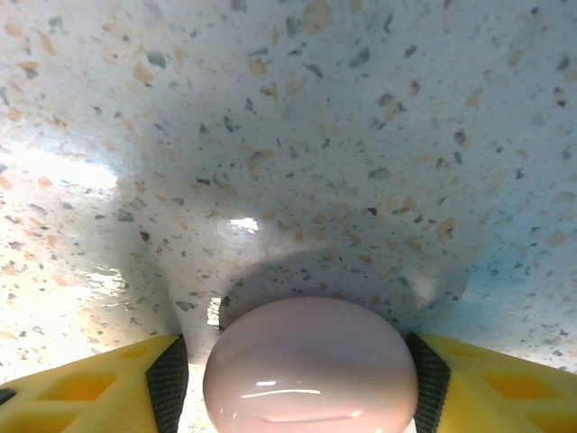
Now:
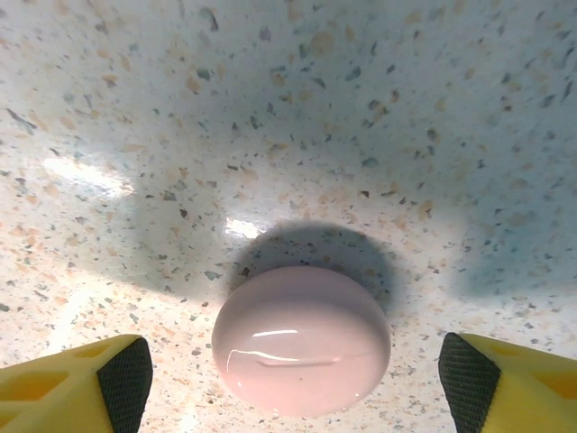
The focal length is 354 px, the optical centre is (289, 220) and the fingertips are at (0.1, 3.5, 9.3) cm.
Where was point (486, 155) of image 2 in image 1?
[527, 163]
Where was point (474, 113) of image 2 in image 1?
[517, 109]
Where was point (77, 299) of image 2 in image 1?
[25, 333]
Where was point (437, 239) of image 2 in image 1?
[459, 262]
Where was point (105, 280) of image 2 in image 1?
[55, 312]
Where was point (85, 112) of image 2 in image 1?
[1, 111]
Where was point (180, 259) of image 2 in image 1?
[146, 288]
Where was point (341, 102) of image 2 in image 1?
[343, 96]
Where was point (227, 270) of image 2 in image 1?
[204, 299]
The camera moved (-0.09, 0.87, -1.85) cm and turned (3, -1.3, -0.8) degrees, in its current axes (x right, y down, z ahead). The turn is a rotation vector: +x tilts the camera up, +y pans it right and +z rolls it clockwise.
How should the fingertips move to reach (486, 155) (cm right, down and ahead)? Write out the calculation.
Same point in image 1: (527, 163)
Lens distortion: small
Without the rotation = (527, 163) rotated by (-3, 1.3, 0.8) degrees = (538, 185)
Disparity in x = 538 − 486 = 52 px
Pixels from centre = 538 − 289 = 249 px
Depth = (focal length × move right − pixels from centre × move ahead) ÷ disparity = (354 × (-0.09) − 249 × (-1.85)) ÷ 52 = (-31.86 − (-460.65)) ÷ 52 = 428.79 ÷ 52 = 8.2 cm
Right of the camera = (x − centre x) × depth ÷ focal length = (486 − 289) × 8.2 ÷ 354 = 4.6 cm
Down from the camera = (y − centre y) × depth ÷ focal length = (155 − 220) × 8.2 ÷ 354 = -1.5 cm
From the fingertips = (right, down, depth) − fingertips = (4.6, -1.5, 8.2) − (0.1, 3.5, 9.3) = (4.5, -5.0, -1.1) cm
Is that point where the fingertips would close? no
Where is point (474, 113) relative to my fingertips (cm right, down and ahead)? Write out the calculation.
Same point in image 1: (517, 109)
Lens distortion: small
Without the rotation = (517, 109) rotated by (-3, 1.3, 0.8) degrees = (526, 131)
Disparity in x = 526 − 474 = 52 px
Pixels from centre = 526 − 289 = 237 px
Depth = (focal length × move right − pixels from centre × move ahead) ÷ disparity = (354 × (-0.09) − 237 × (-1.85)) ÷ 52 = (-31.86 − (-438.45)) ÷ 52 = 406.59 ÷ 52 = 7.8 cm
Right of the camera = (x − centre x) × depth ÷ focal length = (474 − 289) × 7.8 ÷ 354 = 4.1 cm
Down from the camera = (y − centre y) × depth ÷ focal length = (113 − 220) × 7.8 ÷ 354 = -2.4 cm
From the fingertips = (right, down, depth) − fingertips = (4.1, -2.4, 7.8) − (0.1, 3.5, 9.3) = (4.0, -5.9, -1.5) cm
Is that point where the fingertips would close? no
